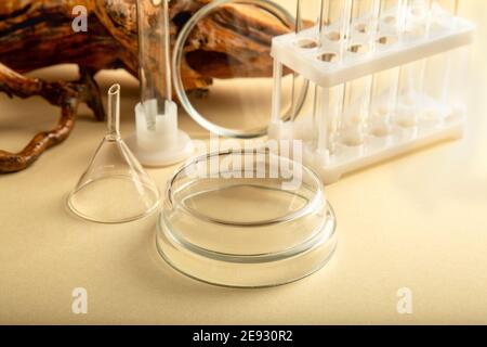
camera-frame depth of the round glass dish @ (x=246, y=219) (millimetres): 812
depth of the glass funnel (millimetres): 841
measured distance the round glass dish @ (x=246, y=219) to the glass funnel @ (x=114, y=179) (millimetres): 87
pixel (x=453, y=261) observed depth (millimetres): 792
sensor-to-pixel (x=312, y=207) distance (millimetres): 799
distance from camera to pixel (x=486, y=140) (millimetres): 912
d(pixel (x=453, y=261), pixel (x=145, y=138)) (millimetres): 209
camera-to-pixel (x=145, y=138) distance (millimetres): 874
